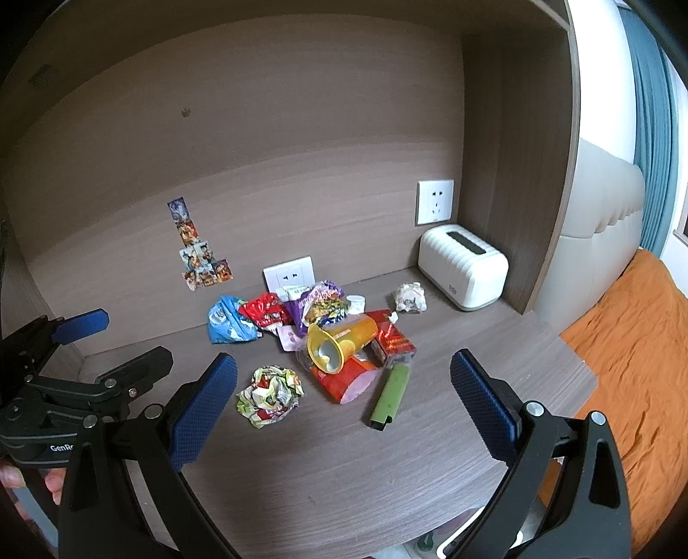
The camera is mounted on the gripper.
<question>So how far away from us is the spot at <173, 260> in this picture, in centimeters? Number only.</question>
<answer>37.5</answer>
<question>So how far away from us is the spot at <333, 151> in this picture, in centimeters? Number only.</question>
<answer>36.9</answer>
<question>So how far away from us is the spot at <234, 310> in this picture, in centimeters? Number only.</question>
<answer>39.3</answer>
